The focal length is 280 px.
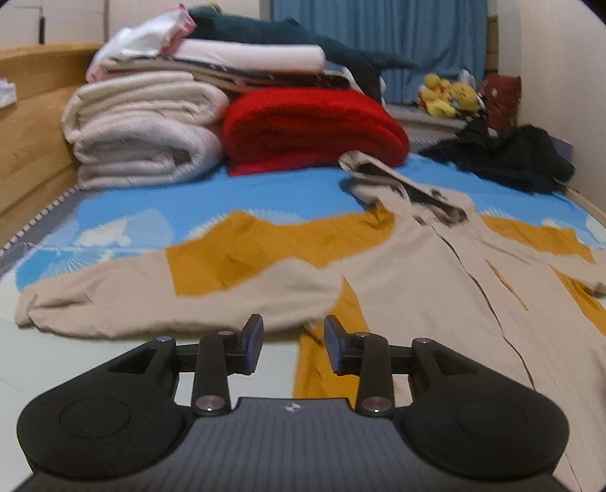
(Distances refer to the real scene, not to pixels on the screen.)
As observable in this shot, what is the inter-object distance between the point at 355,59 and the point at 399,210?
2.196 ft

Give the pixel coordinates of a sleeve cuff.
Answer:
[34,307]

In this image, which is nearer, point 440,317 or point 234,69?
point 440,317

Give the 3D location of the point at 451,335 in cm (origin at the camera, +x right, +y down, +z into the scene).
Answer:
(17.7, 9.3, 27.6)

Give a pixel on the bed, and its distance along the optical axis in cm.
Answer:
(265, 189), 69.3 cm

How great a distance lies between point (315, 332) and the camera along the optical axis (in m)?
0.295

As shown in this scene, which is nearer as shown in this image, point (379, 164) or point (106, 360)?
point (106, 360)

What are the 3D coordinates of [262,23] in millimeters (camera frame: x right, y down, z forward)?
(-118, -823, 749)

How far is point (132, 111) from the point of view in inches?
27.21

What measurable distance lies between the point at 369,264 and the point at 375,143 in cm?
52.0

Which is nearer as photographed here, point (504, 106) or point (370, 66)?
point (370, 66)

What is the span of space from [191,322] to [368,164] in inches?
21.26

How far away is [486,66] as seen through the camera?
1.447 meters

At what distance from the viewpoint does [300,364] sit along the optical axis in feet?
0.896

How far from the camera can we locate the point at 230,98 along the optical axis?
2.590ft

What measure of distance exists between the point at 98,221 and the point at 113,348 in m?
0.458

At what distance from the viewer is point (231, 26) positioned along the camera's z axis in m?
0.728

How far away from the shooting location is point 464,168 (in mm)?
898

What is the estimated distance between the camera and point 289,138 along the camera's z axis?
74.9 cm
